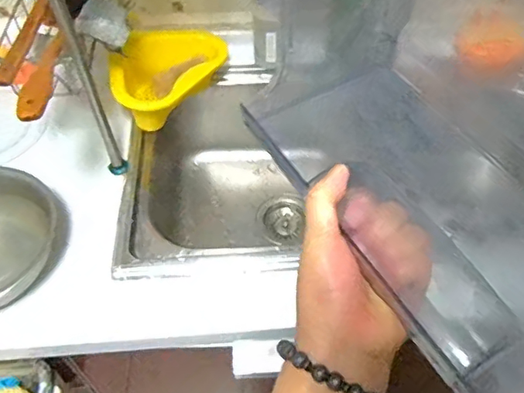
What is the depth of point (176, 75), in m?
0.835
